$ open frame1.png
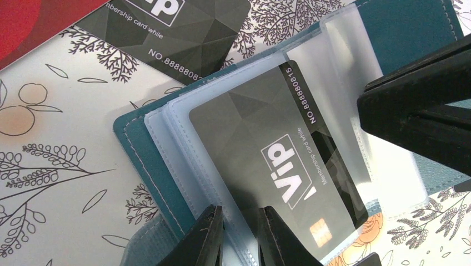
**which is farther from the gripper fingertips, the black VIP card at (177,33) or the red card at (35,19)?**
The red card

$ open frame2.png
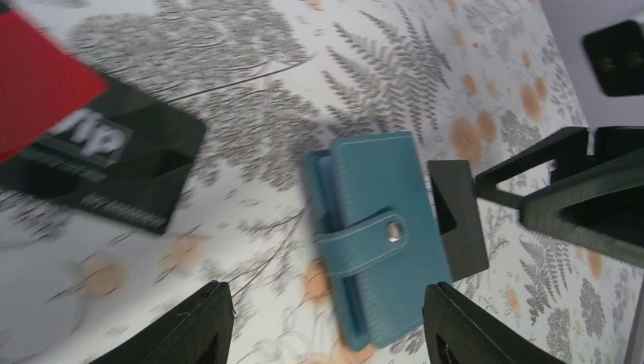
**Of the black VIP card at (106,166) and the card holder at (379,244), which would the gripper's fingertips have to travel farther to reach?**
The black VIP card

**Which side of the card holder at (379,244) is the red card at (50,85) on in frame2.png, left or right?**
Left

